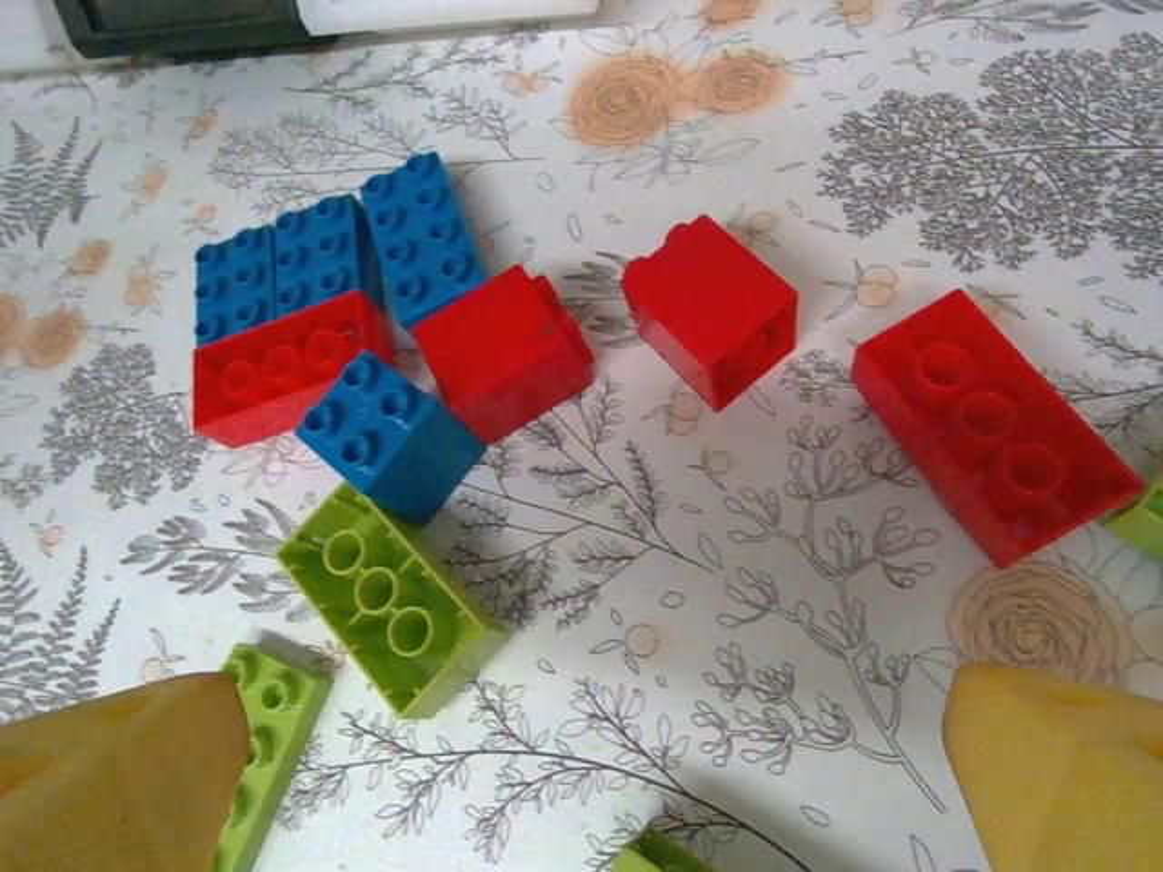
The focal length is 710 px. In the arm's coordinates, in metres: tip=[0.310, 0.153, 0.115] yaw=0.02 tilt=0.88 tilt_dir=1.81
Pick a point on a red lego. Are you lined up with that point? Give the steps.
Red lego: pixel (1007, 455)
Spot straight below the gripper: (690, 723)
Error right in the image: about 0.082 m
Error up in the image: about 0.055 m
Image right, in the arm's axes = (cos(yaw), sin(yaw)) = (cos(0.02), sin(0.02)) = (1.000, 0.020)
Image up, in the arm's axes = (-sin(yaw), cos(yaw)) = (-0.020, 1.000)
Move = error right * image right + error up * image up = 0.082 * (1.000, 0.020) + 0.055 * (-0.020, 1.000) = (0.081, 0.057) m
Target = tip + move = (0.310, 0.153) + (0.081, 0.057) = (0.391, 0.210) m
Distance to move = sqrt(0.081^2 + 0.057^2) = 0.099 m
Lined up (within 0.02 m)? 0.099 >= 0.02, so no
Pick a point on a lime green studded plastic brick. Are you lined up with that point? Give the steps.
Lime green studded plastic brick: pixel (406, 618)
Spot straight below the gripper: (690, 723)
Error right in the image: about -0.072 m
Error up in the image: about 0.027 m
Image right, in the arm's axes = (cos(yaw), sin(yaw)) = (cos(0.02), sin(0.02)) = (1.000, 0.020)
Image up, in the arm's axes = (-sin(yaw), cos(yaw)) = (-0.020, 1.000)
Move = error right * image right + error up * image up = -0.072 * (1.000, 0.020) + 0.027 * (-0.020, 1.000) = (-0.073, 0.026) m
Target = tip + move = (0.310, 0.153) + (-0.073, 0.026) = (0.237, 0.179) m
Distance to move = sqrt((-0.073)^2 + 0.026^2) = 0.077 m
Lined up (within 0.02 m)? 0.077 >= 0.02, so no
